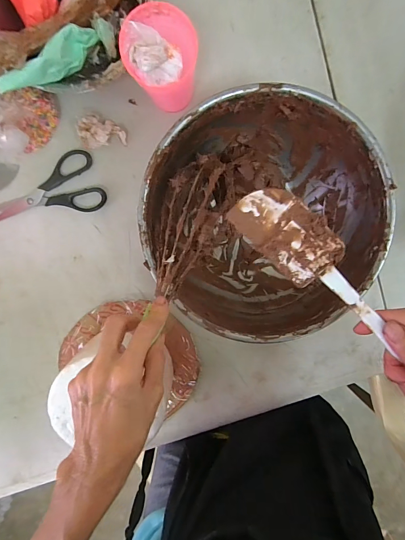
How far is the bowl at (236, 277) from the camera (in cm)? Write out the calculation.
Edge pixels: (267, 83), (267, 343)
Actual size ≈ 30.1 cm
Apparent size = 343 - 83 = 260 px
Focal length ≈ 320 px
Distance from the camera = focal length * actual size / apparent size = 320 * 30.1 / 260 = 37.0 cm
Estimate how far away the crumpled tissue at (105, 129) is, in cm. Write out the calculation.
Edge pixels: (77, 131), (126, 131)
Actual size ≈ 5.9 cm
Apparent size = 126 - 77 = 49 px
Distance from the camera = focal length * actual size / apparent size = 320 * 5.9 / 49 = 38.5 cm
